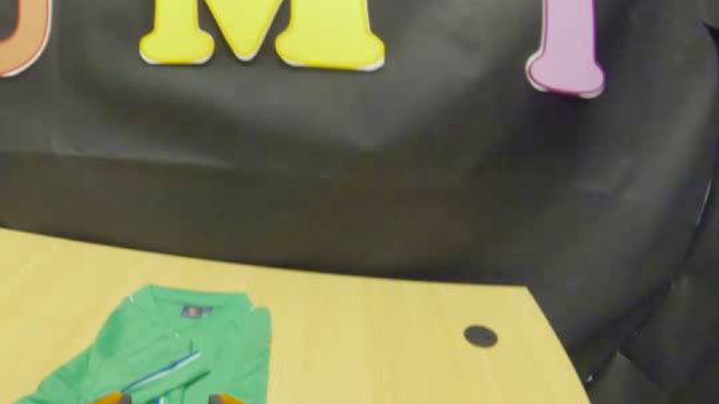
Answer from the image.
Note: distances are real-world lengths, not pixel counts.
| spatial distance the point at (16, 67) to the point at (134, 7) | 24.3 centimetres |
| the point at (16, 67) depth value | 50.0 centimetres |
| the point at (371, 292) z-depth | 64.7 centimetres |
| estimated 3D distance, the point at (12, 347) to the point at (241, 103) | 47.8 centimetres |
